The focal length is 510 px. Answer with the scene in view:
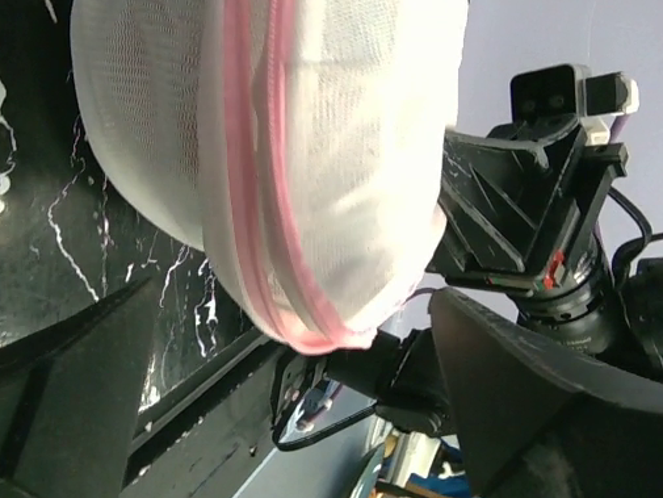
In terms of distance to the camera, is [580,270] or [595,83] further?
[595,83]

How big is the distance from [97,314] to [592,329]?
28.3 cm

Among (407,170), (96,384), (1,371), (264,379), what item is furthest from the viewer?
(264,379)

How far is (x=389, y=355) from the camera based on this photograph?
46.8cm

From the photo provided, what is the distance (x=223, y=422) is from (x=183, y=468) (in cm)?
4.3

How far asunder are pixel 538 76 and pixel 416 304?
1.699 ft

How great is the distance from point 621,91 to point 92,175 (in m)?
0.289

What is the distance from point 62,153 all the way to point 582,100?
0.922 ft

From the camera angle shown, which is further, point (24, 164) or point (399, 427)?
point (399, 427)

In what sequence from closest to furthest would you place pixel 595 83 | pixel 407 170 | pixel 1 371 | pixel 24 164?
pixel 1 371 → pixel 407 170 → pixel 24 164 → pixel 595 83

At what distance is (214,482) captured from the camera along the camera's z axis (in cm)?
37.8

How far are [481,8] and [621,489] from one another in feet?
2.094

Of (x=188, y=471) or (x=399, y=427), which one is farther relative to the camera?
(x=399, y=427)

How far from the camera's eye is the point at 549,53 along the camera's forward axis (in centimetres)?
59.8

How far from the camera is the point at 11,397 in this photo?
0.239 feet

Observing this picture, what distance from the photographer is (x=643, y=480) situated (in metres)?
0.070

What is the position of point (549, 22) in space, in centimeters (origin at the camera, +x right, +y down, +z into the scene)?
(24.9, -25.9, 58.8)

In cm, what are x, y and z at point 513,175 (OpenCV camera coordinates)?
(9.0, -3.7, 25.7)

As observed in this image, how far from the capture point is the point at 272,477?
50.2 centimetres

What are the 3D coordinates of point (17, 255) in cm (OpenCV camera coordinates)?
(-10.9, 0.2, 17.1)

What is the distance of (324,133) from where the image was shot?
0.382 ft

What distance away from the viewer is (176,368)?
28.8 cm

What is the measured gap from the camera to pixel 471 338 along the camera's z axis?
0.124 m
